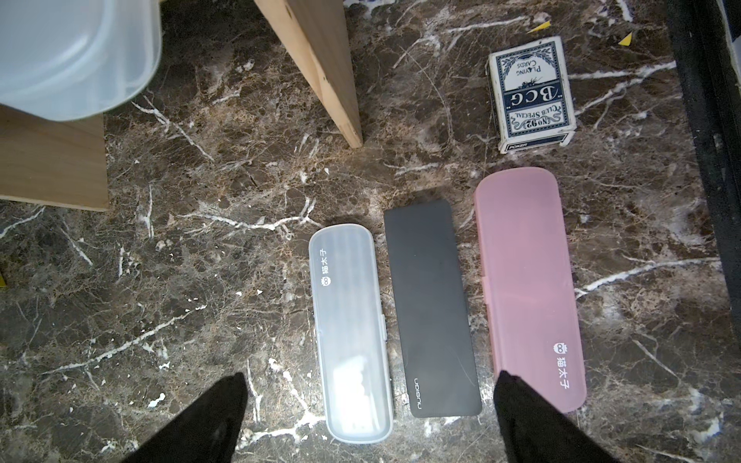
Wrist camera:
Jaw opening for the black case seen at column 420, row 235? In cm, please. 7.0 cm
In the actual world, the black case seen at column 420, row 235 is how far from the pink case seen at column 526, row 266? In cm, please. 10.5 cm
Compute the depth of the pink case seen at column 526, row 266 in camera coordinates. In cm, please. 25.4 cm
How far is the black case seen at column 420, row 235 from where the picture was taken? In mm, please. 270 mm
